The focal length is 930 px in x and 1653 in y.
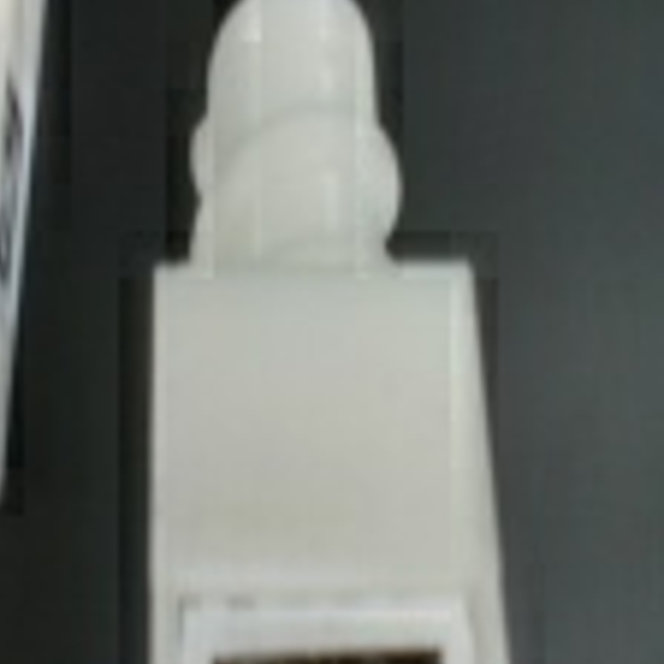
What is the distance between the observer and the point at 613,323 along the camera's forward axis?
19.9 centimetres

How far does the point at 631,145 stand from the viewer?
0.669ft

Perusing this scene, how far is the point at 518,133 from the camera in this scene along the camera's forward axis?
19.9cm

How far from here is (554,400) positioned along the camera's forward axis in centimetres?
19.5

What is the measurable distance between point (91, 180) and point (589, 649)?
112 millimetres

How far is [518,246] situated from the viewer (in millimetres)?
197

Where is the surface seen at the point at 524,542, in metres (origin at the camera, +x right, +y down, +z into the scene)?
(0.039, 0.024, 0.191)

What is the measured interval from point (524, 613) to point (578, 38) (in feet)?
0.229

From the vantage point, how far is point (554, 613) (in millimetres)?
190

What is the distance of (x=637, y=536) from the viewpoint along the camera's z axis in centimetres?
19.5

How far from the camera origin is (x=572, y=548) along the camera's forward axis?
7.57 inches

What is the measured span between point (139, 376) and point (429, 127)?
0.066m

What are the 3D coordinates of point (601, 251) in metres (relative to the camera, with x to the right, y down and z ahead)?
(0.056, -0.009, 0.200)

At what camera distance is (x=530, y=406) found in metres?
0.194

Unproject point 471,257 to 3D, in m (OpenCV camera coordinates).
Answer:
(0.028, -0.009, 0.195)
